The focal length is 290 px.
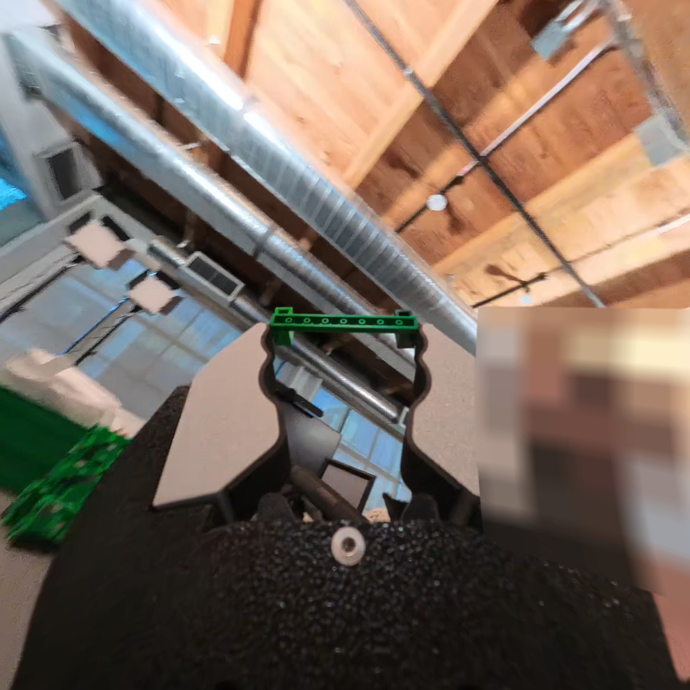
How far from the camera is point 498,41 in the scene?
169.6 centimetres

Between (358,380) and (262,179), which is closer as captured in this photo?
(262,179)

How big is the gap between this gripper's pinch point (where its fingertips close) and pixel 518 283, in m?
3.225

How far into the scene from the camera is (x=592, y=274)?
2512 millimetres

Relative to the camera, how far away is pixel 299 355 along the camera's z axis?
167.22 inches

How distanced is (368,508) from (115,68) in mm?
6052

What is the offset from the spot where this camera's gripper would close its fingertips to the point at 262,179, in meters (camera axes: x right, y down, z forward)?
(-0.655, -1.301, 2.153)

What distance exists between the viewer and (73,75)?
7.182 ft

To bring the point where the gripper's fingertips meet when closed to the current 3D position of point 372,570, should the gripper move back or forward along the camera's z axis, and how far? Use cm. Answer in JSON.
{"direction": "back", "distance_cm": 9.7}

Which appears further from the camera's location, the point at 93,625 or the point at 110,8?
the point at 110,8

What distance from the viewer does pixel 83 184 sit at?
3434 millimetres

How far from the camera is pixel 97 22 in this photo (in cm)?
185.5

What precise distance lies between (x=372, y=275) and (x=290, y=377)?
2474 millimetres

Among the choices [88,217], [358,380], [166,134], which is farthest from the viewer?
[358,380]

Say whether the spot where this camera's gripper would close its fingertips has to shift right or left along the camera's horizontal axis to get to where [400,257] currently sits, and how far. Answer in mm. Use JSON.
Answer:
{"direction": "right", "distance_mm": 456}

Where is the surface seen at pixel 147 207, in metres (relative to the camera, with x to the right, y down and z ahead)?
(-2.614, -1.816, 3.825)

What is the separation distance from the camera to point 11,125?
97.03 inches

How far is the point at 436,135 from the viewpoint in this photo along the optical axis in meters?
2.170

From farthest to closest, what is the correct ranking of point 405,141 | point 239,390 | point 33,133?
point 33,133, point 405,141, point 239,390

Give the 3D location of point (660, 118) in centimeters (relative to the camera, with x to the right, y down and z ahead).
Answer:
(156.2, -112.1, 143.3)

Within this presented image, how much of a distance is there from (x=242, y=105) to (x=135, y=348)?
10.443 ft

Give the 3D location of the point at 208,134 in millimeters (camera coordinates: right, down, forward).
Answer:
(-1021, -1582, 2173)

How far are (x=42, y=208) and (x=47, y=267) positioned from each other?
2.111 feet

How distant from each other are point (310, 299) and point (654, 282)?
9.851ft

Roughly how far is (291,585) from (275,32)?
3.079 meters

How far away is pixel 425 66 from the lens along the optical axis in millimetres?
1736

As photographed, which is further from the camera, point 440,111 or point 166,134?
point 166,134
